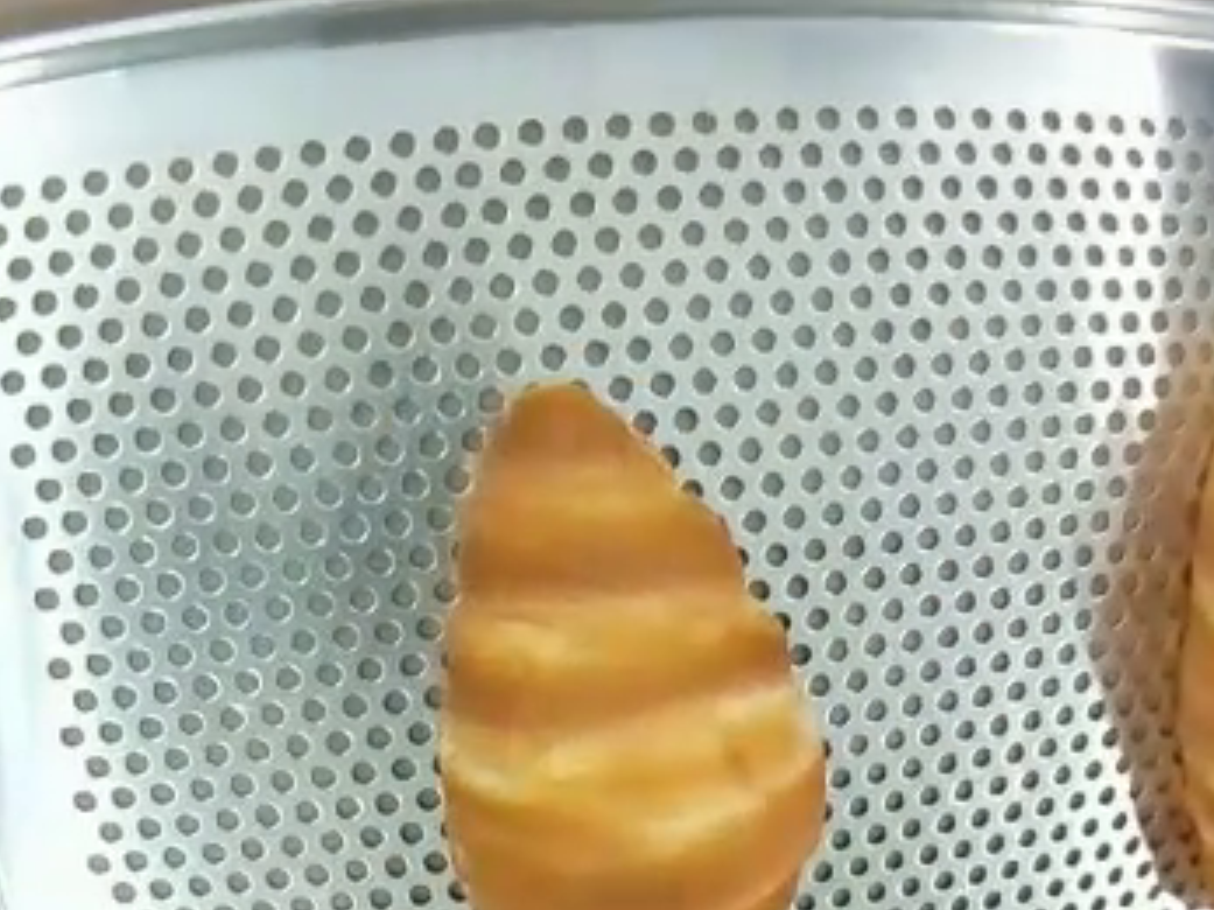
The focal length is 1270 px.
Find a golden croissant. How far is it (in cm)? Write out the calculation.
Pixel: (634, 754)
Edges: (448, 809), (799, 688)
Apparent size = √((799 − 448)² + (809 − 688)²) = 371 px
Actual size ≈ 6.3 cm
Distance = focal length × actual size ÷ apparent size = 1270 × 6.3 ÷ 371 = 21.6 cm
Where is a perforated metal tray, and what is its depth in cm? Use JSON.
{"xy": [914, 253], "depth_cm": 23.2}
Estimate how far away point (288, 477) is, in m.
0.231
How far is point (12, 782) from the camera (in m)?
0.242
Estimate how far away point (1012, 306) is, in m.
0.233
